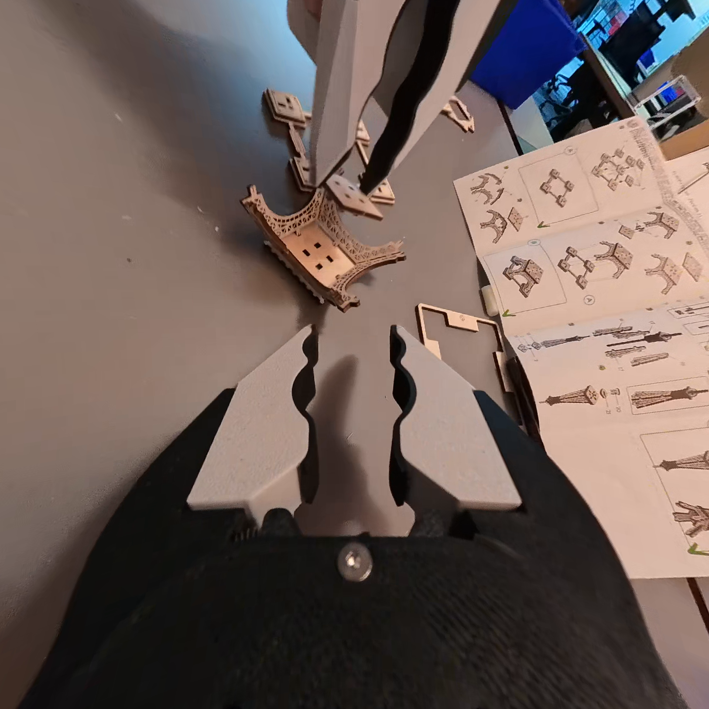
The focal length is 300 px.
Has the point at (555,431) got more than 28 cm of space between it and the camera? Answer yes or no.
no

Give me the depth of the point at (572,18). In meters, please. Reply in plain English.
Looking through the camera, the point at (572,18) is about 2.471 m away.

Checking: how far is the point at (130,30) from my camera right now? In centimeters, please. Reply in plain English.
The point at (130,30) lies at roughly 16.9 cm from the camera.

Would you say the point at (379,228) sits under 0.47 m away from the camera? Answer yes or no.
yes

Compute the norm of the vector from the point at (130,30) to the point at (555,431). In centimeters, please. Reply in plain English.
A straight line from the point at (130,30) to the point at (555,431) would be 36.0 cm long.

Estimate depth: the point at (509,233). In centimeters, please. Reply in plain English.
The point at (509,233) is at a depth of 27.5 cm.

